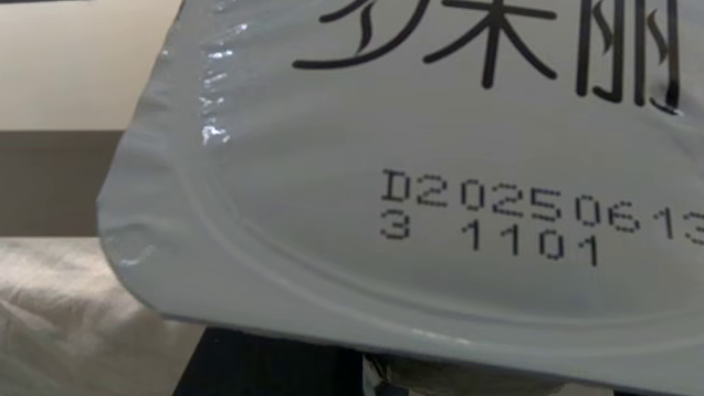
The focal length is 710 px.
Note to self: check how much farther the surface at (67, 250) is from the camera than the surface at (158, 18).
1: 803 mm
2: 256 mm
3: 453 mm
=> 2
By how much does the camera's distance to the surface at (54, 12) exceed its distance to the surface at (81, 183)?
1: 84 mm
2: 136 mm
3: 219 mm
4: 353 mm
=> 1
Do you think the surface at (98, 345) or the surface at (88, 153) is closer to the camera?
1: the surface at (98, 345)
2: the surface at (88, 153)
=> 2
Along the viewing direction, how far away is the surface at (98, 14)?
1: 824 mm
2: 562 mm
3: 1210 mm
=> 2
